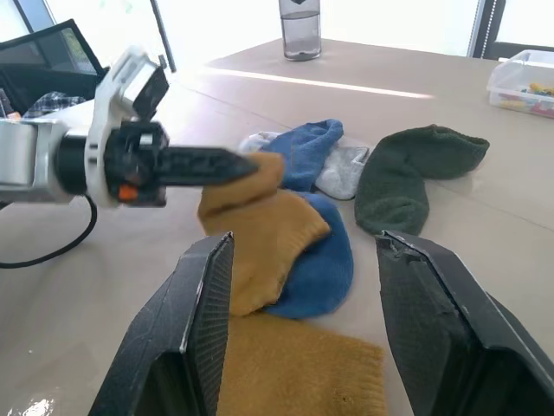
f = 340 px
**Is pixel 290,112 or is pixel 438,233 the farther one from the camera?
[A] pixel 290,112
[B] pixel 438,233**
A

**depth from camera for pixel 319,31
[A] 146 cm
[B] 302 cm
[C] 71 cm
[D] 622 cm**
C

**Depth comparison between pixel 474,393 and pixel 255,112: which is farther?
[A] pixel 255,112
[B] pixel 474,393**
A

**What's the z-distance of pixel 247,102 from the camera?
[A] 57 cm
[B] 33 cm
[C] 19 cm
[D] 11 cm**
A

